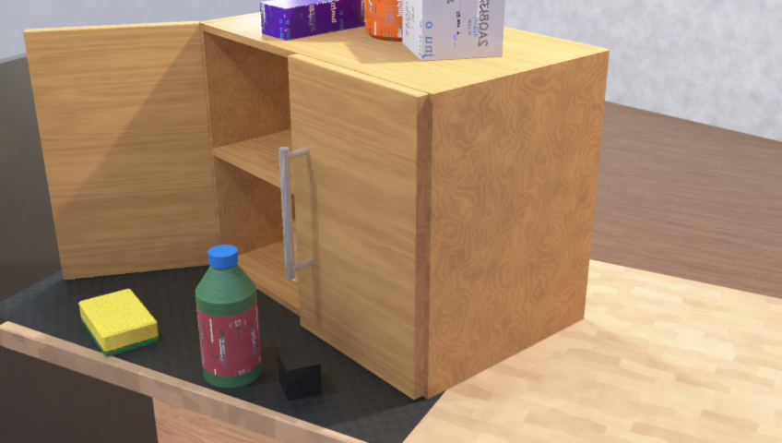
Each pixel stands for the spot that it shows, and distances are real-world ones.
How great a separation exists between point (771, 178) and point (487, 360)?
2.838 meters

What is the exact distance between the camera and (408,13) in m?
0.979

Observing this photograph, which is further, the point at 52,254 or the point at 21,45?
the point at 21,45

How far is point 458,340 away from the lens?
0.971 m

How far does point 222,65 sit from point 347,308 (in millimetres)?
362

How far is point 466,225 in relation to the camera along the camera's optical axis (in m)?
0.921

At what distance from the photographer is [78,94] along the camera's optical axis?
1.122 meters

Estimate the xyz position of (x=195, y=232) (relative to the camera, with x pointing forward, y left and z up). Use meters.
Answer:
(1.227, 0.261, -0.014)

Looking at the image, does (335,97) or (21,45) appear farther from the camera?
(21,45)

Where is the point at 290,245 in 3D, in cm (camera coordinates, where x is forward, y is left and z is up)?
(100.8, 10.9, -2.6)

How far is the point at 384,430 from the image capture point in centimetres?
91.8

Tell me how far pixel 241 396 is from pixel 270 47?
380 mm

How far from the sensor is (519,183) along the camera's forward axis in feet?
3.139

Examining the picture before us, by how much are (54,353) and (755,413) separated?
2.554ft

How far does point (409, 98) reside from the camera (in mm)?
838

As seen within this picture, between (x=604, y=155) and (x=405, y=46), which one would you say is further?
(x=604, y=155)

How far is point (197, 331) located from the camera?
3.589 feet
